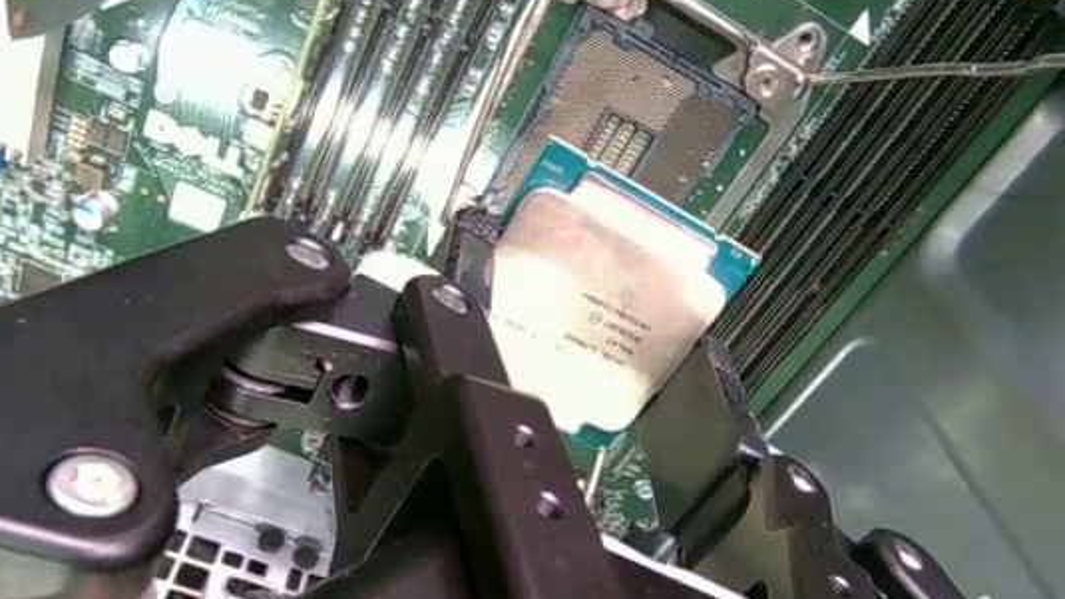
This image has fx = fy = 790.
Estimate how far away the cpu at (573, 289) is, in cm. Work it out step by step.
Actual span: about 4.2 cm
Edge pixels: (498, 244), (684, 356)
Span in pixels = sqrt((684 - 498)^2 + (356 - 244)^2) = 217 px
Depth = focal length * actual span / span in pixels = 790 * 4.2 / 217 = 15.3 cm
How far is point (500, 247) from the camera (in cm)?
14.0
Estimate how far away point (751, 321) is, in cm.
23.8
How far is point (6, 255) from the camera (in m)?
0.23
